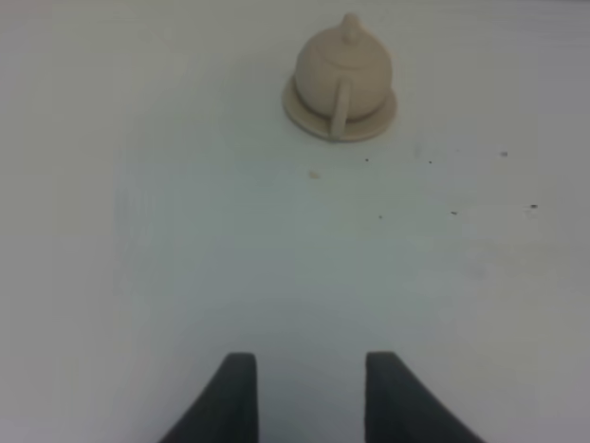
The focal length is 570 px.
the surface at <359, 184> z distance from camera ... 469 mm
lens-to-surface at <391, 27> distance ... 605 mm
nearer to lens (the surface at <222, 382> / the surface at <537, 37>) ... the surface at <222, 382>
